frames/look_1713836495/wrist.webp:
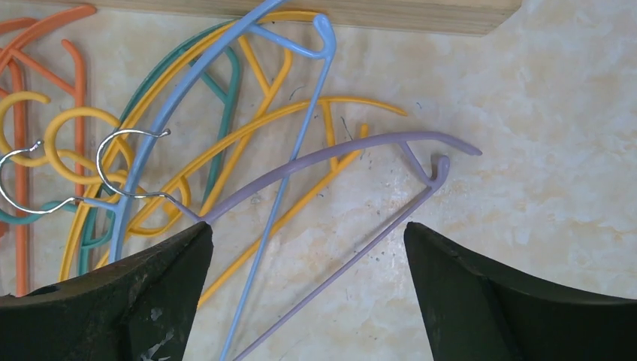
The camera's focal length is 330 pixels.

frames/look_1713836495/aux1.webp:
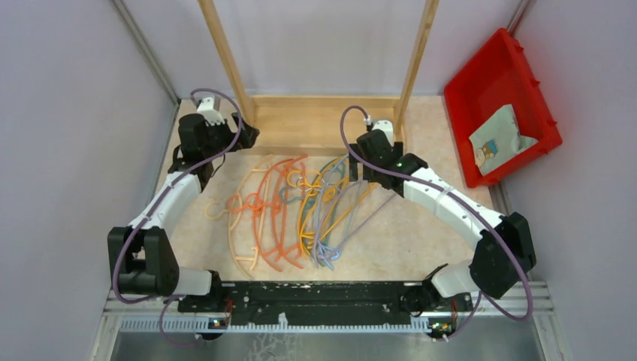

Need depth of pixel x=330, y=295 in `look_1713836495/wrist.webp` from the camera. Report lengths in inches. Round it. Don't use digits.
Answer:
twelve inches
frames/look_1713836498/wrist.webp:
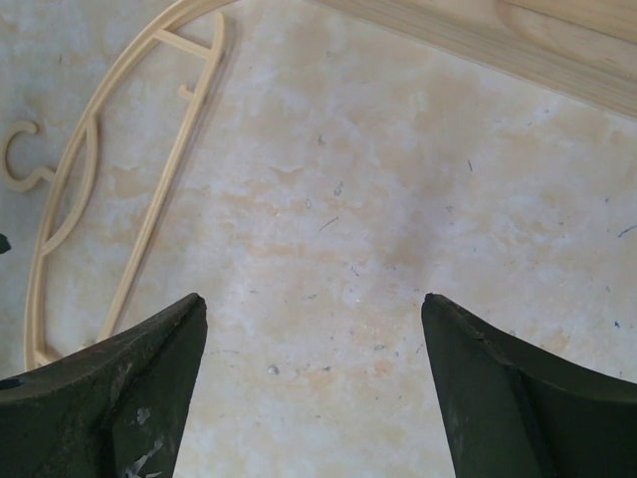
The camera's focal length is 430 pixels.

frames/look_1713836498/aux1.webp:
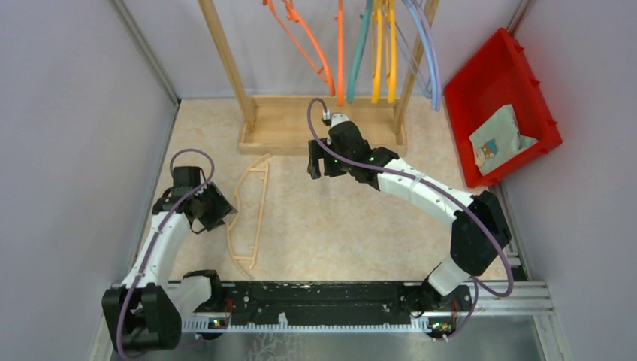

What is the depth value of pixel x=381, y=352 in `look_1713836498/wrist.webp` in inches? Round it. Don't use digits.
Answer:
twelve inches
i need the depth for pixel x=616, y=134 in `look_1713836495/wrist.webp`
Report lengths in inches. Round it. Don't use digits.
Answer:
eleven inches
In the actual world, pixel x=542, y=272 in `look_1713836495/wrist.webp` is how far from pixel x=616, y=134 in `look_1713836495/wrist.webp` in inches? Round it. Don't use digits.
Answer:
five inches
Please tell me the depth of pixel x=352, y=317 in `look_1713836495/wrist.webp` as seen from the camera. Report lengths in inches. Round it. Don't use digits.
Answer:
twelve inches
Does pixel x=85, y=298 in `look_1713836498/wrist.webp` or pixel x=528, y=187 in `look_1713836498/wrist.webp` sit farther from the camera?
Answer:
pixel x=85, y=298 in `look_1713836498/wrist.webp`
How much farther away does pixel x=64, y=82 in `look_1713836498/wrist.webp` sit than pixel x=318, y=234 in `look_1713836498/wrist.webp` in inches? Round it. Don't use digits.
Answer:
three inches
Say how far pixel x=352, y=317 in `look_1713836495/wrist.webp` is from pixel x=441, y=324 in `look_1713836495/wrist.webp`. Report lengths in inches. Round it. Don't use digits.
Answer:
eight inches
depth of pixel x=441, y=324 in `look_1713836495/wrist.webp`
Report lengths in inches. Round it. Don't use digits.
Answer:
four inches
